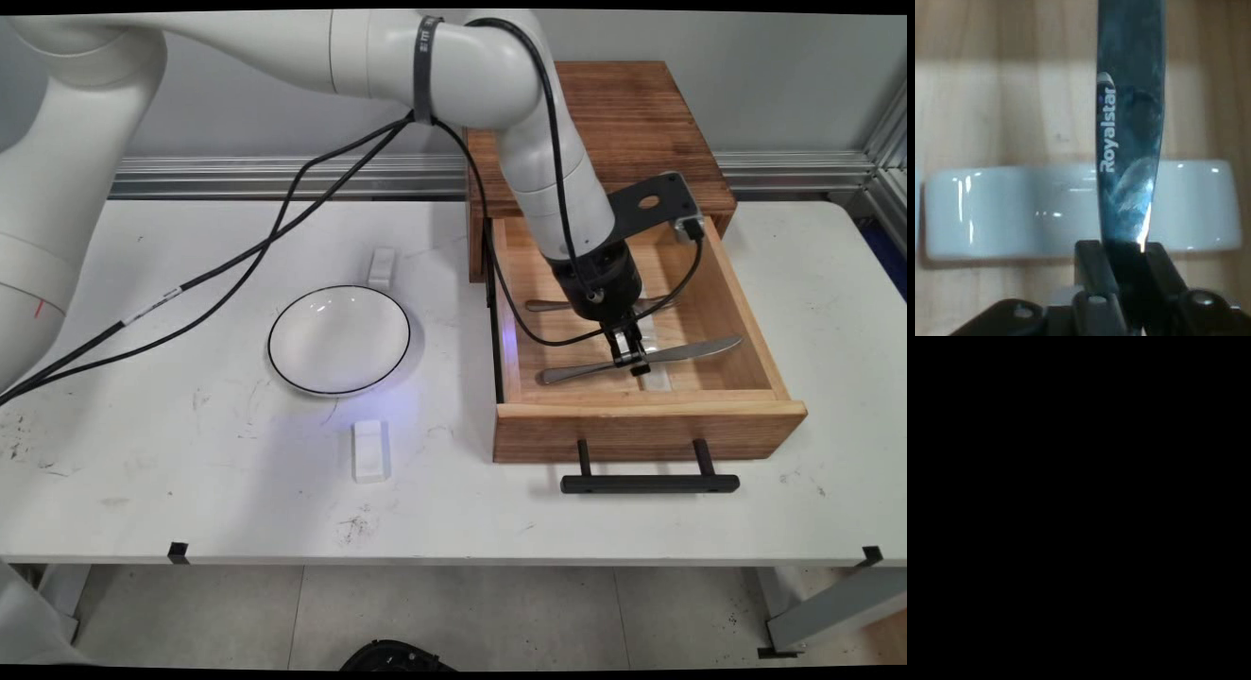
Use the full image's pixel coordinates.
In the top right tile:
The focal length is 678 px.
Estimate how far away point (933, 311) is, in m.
0.242
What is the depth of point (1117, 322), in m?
0.122
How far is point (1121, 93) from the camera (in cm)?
17.2
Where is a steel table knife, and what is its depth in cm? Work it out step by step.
Location: (1131, 102)
Edges: (1097, 67), (1164, 68)
Size in the image = √((1164 - 1097)² + (68 - 67)²) = 67 px
Physical size ≈ 1.7 cm
Depth = focal length × physical size / size in the image = 678 × 1.7 / 67 = 17.2 cm
